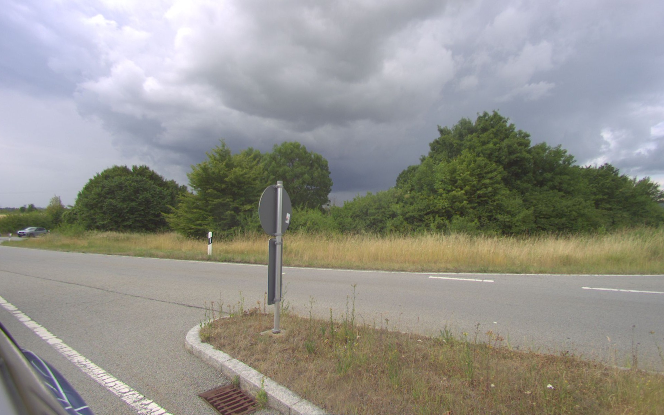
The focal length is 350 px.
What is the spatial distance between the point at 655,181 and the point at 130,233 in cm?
4797

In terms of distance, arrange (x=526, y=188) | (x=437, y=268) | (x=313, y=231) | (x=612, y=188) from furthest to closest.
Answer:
(x=612, y=188)
(x=526, y=188)
(x=313, y=231)
(x=437, y=268)

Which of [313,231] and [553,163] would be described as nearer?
[313,231]

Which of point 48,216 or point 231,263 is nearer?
point 231,263

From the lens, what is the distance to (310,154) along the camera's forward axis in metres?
30.9

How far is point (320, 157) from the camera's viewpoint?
29628 millimetres

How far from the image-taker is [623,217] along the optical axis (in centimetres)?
2829

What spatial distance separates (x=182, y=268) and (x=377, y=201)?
15.6m

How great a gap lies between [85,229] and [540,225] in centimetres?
3914

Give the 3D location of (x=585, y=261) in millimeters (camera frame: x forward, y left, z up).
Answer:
(12526, -9395, -1937)

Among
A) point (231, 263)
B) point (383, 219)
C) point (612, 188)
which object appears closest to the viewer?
point (231, 263)

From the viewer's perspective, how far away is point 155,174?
44.4 m

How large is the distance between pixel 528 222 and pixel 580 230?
3.85m

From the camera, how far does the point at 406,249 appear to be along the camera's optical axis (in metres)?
14.3

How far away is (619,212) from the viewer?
28.6 metres

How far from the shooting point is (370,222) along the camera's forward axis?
23.0 metres

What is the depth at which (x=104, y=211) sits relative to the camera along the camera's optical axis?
107 feet

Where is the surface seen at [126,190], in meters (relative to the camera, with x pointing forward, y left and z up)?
(34.46, 20.02, 1.56)

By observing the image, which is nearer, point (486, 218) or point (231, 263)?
point (231, 263)

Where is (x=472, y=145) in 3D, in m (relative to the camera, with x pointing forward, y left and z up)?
(25.46, -10.75, 4.37)

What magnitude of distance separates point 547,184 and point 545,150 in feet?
11.1

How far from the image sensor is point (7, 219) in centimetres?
6098

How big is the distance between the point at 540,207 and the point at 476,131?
840cm
